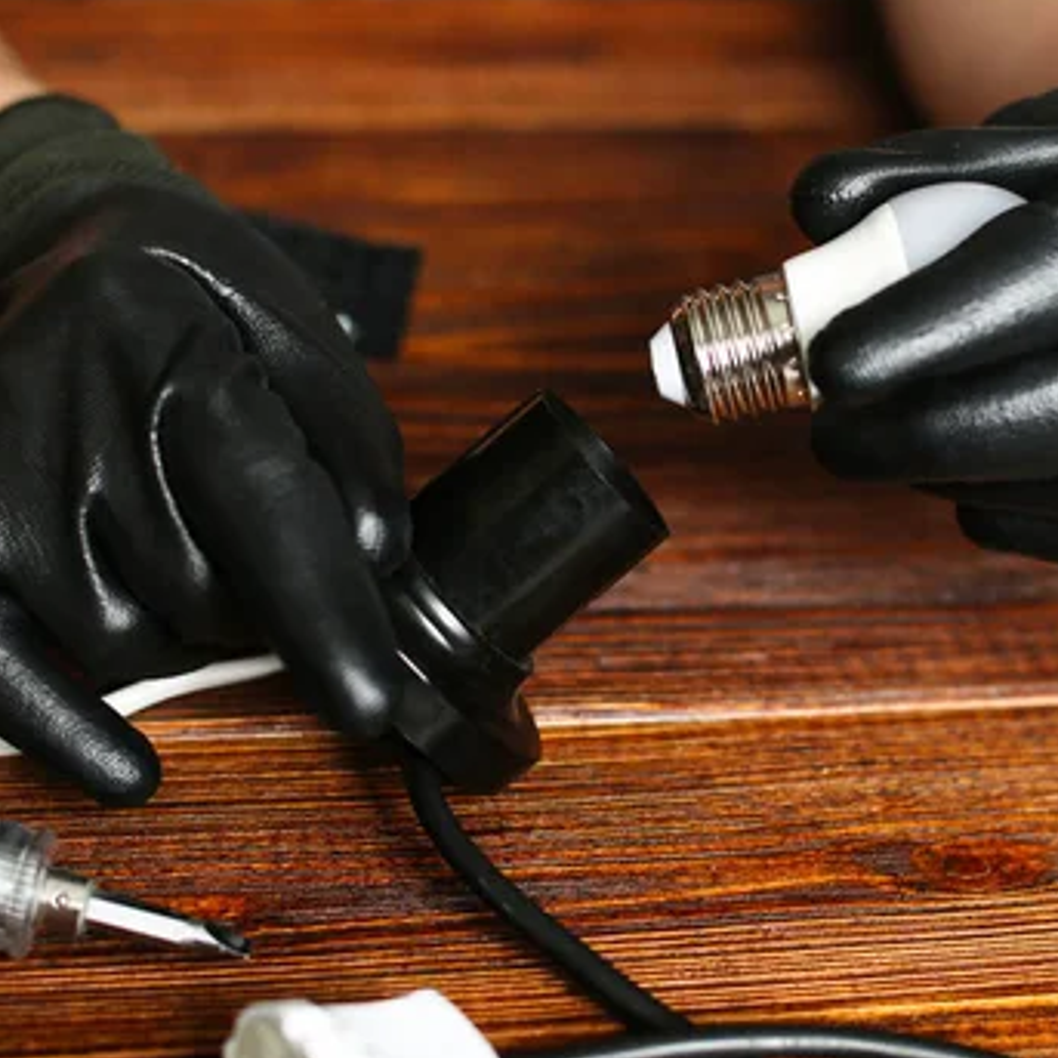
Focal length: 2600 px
The segment joining the light bulb at column 803, row 300 and the black glove at column 128, row 445 has a length of 5.9 inches.
The distance between the camera and the black glove at column 128, row 445 comes out to 22.6 inches.
